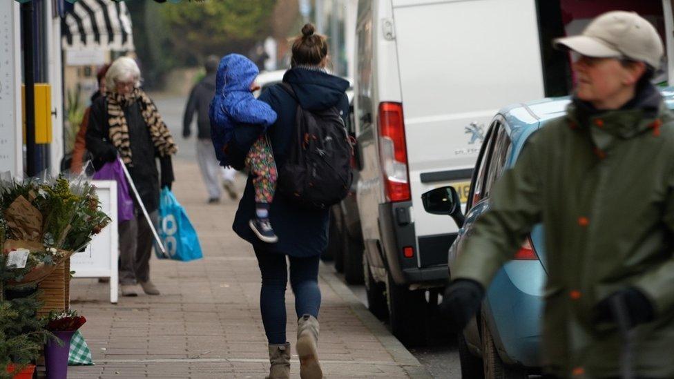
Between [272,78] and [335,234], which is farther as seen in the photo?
[272,78]

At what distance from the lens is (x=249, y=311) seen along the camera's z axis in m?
20.2

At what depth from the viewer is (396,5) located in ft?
56.8

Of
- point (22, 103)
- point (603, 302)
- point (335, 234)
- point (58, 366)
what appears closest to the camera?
point (603, 302)

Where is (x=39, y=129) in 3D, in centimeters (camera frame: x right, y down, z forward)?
(-197, -40, 1781)

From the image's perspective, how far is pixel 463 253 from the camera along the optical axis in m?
7.34

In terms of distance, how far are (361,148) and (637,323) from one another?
13.3 meters

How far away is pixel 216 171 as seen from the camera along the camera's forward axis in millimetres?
41969

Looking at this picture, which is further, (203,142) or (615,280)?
(203,142)

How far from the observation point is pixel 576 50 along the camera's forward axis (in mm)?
7102

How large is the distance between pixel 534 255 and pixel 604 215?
15.0 feet

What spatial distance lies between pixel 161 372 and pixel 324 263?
14400 mm

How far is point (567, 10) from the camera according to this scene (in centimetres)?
2253

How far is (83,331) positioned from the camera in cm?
1748

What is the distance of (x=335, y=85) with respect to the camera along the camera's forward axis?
1358cm

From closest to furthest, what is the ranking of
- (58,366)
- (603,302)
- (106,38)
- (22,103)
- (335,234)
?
(603,302) → (58,366) → (22,103) → (335,234) → (106,38)

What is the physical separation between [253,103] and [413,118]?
13.0 feet

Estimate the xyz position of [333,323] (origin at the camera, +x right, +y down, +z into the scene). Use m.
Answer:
(-0.03, 0.95, 19.12)

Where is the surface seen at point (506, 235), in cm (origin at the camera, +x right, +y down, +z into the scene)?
(46, 12, 738)

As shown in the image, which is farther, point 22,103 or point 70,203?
point 22,103

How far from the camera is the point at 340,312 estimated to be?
20.4m

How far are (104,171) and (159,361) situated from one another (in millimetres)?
5239

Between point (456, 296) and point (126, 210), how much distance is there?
1386cm
